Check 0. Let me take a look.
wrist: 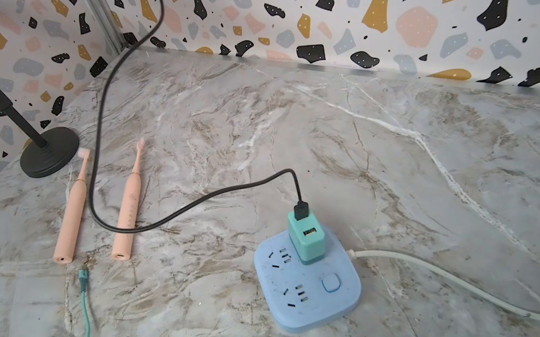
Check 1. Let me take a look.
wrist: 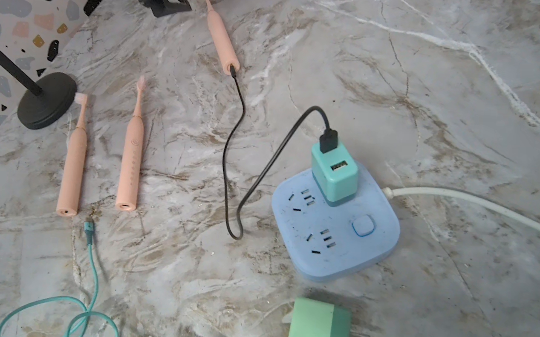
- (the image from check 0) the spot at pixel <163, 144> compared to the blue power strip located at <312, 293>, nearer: the blue power strip located at <312, 293>
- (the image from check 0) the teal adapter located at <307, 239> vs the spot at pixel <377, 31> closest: the teal adapter located at <307, 239>
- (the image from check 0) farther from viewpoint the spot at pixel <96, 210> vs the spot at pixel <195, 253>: the spot at pixel <96, 210>
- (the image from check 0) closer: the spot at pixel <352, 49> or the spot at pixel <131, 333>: the spot at pixel <131, 333>
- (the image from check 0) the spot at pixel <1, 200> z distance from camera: 0.458 m
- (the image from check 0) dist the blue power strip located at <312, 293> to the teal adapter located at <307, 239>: 0.057 m
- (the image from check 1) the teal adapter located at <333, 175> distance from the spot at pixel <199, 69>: 0.304 m
